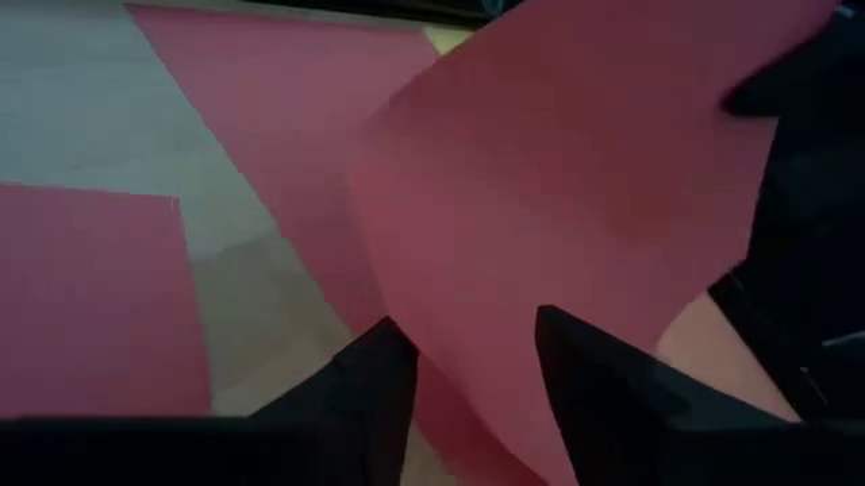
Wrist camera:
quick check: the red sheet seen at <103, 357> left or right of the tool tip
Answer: Horizontally, the red sheet seen at <103, 357> is offset from the gripper to the left.
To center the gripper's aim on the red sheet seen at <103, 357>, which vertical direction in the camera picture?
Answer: In my own camera frame, to point at the red sheet seen at <103, 357> I have to go down.
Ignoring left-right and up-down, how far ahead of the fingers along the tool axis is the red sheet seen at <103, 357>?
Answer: For the fingertips to be even with the red sheet seen at <103, 357>, the arm must advance 0.7 centimeters.
